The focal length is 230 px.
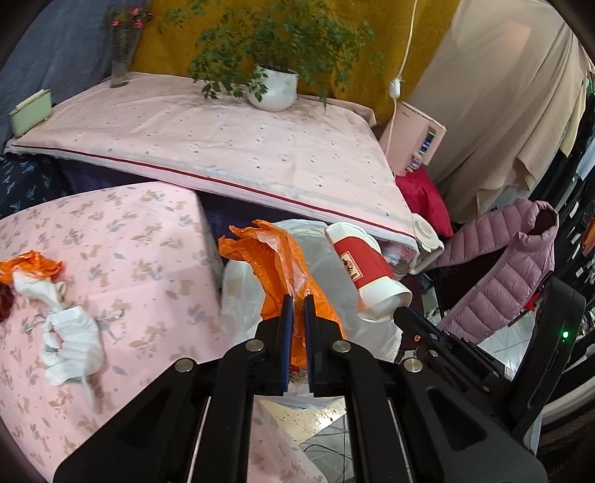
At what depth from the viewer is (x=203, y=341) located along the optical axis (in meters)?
0.222

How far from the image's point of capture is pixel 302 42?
439 millimetres

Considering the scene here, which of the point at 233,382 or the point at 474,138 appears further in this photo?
the point at 474,138

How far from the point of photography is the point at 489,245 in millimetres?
573

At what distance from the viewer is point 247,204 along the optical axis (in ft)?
1.349

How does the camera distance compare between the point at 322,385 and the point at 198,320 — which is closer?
the point at 322,385

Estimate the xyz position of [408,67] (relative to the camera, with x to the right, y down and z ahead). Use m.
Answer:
(0.395, -0.621, 0.574)

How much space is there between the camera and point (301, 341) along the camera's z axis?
124mm

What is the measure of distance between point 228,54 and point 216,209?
43.8cm

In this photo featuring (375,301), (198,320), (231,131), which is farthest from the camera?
(231,131)

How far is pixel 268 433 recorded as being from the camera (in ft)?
0.587

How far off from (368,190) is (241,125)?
1.151ft

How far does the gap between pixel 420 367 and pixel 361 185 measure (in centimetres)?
45.9

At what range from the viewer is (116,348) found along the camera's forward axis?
0.178 meters

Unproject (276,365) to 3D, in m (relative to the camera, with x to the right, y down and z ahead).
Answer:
(-0.007, 0.044, 0.073)

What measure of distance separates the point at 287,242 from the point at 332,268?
0.890 ft

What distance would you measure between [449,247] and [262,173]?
0.752m

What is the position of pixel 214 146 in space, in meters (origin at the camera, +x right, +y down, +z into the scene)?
(-0.168, -0.191, 0.416)

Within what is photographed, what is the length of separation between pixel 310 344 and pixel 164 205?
1.150 feet

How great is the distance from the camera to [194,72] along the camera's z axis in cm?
52.1

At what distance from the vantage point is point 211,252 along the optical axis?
336 mm

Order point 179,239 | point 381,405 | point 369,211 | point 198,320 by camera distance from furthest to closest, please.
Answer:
point 369,211 > point 179,239 > point 198,320 > point 381,405

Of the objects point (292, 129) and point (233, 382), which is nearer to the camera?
point (233, 382)
